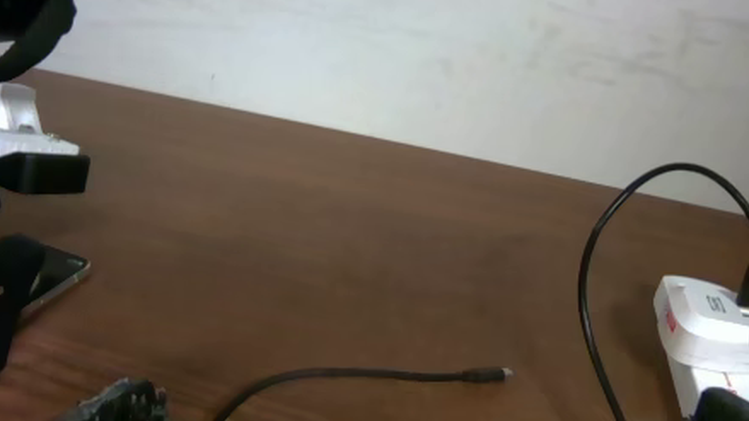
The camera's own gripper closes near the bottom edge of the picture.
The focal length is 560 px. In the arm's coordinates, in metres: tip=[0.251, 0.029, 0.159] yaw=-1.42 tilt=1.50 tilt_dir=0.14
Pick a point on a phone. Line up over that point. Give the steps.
Phone: at (65, 268)
Going straight down, the gripper lands: below the picture
Offset right in the picture ≈ -0.222 m
Offset up in the picture ≈ 0.231 m
Picture right, in the arm's axes = (cos(yaw), sin(yaw)) = (cos(-1.42), sin(-1.42)) = (0.150, -0.989)
Picture up, in the arm's axes = (-sin(yaw), cos(yaw)) = (0.989, 0.150)
Move = offset right × picture right + offset up × picture up = -0.222 × (0.150, -0.989) + 0.231 × (0.989, 0.150) = (0.195, 0.254) m
Goal = tip + move = (0.251, 0.029) + (0.195, 0.254) = (0.446, 0.283) m
Distance to move = √(0.195² + 0.254²) = 0.320 m
Already lined up (within 0.02 m)? 0.320 ≥ 0.02, so no
